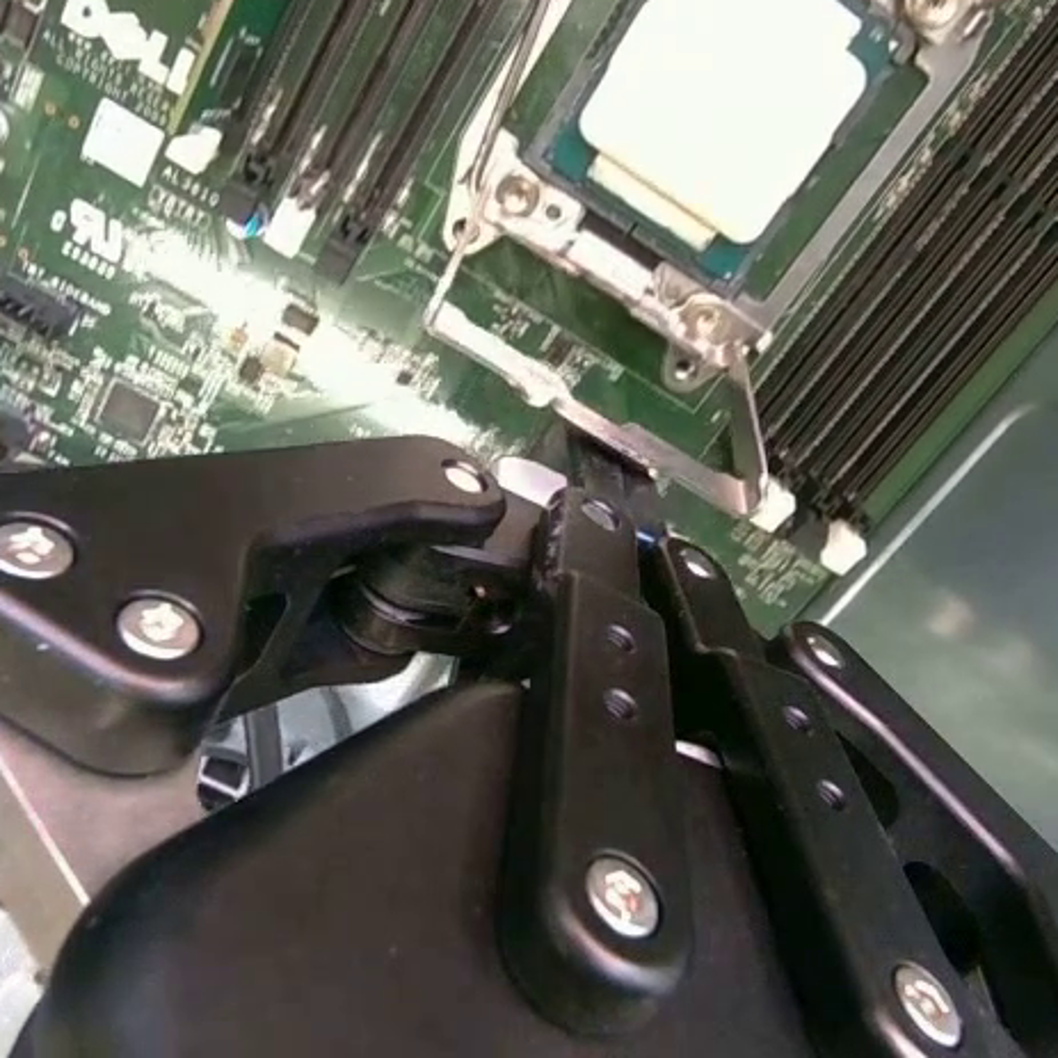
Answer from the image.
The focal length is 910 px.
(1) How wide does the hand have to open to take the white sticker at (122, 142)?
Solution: 13 millimetres
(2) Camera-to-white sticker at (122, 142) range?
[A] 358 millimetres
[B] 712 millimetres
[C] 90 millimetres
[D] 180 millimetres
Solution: [D]
